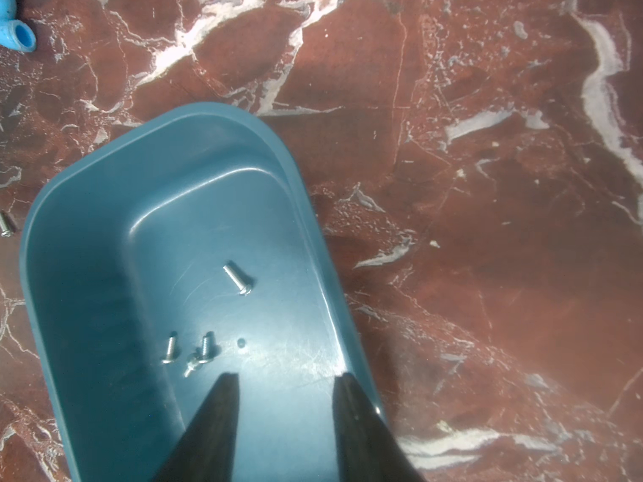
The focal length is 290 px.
distance, fingertips to the small silvery screw at (241,282) ... 10.3 centimeters
